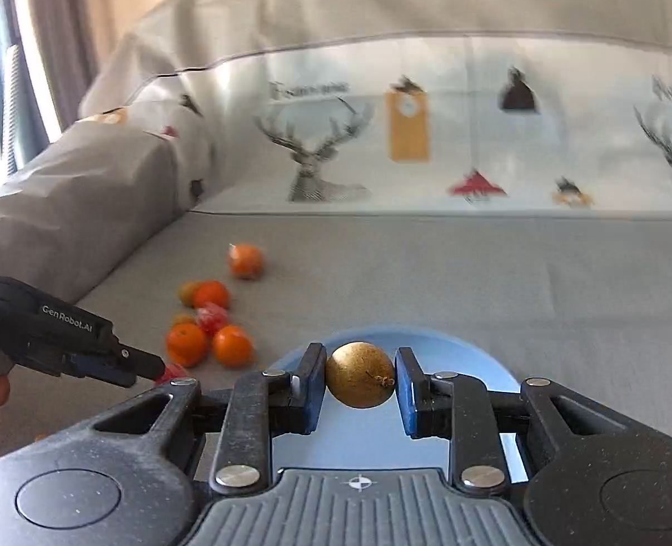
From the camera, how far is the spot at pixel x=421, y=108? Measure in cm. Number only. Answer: 56.9
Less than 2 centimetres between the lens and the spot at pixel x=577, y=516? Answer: No.
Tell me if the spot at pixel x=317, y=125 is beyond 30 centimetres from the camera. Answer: Yes.
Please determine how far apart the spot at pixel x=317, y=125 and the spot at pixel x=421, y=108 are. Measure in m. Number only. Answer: 0.166
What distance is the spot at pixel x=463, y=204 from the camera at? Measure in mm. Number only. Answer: 524
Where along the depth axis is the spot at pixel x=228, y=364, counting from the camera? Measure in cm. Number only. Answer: 33.8
